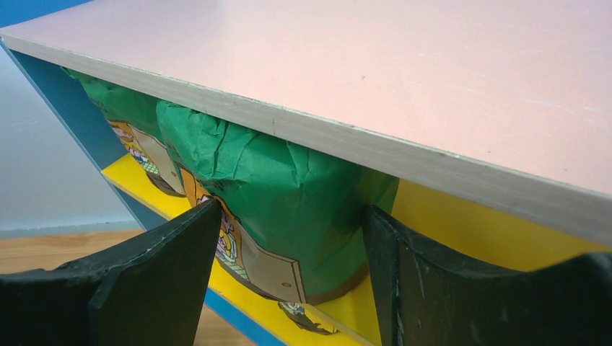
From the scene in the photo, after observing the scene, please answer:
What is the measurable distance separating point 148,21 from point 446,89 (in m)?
0.167

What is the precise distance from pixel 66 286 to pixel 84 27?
193mm

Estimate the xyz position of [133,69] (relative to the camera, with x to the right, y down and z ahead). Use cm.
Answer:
(-7.1, -4.2, 12.8)

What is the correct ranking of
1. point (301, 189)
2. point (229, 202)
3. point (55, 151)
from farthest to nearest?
point (55, 151)
point (229, 202)
point (301, 189)

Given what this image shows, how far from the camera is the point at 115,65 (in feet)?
0.445

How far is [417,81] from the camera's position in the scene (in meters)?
0.090

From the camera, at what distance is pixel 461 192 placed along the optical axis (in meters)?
0.073

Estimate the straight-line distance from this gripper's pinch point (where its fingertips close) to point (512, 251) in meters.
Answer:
0.134

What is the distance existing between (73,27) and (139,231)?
496mm

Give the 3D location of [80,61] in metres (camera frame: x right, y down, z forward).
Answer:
(-0.115, -0.057, 0.158)

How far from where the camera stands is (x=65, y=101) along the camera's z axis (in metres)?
0.255

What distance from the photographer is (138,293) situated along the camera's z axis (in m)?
0.077

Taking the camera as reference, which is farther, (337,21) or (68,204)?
(68,204)

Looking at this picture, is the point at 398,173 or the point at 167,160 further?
the point at 167,160

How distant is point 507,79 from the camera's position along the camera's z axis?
86 millimetres

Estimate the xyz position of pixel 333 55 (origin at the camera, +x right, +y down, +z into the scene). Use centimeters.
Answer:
(1.1, -4.1, 11.0)

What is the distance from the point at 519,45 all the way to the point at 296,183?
8.3 centimetres

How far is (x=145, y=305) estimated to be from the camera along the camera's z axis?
0.081 metres

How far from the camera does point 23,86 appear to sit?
1.411ft

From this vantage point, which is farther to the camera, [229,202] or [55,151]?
[55,151]

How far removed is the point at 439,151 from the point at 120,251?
8.7cm

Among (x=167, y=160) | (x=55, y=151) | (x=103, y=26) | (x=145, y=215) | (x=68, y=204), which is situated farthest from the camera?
(x=68, y=204)

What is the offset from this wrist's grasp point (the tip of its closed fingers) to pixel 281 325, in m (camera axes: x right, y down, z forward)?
(-0.014, 0.125, 0.136)

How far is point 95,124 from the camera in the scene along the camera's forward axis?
0.278m

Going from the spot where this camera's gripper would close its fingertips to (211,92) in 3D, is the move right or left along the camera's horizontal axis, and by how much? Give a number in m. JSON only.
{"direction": "left", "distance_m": 0.026}

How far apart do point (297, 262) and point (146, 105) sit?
0.419ft

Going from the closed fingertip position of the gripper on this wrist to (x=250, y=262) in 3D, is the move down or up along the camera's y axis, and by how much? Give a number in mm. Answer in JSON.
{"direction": "down", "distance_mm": 25}
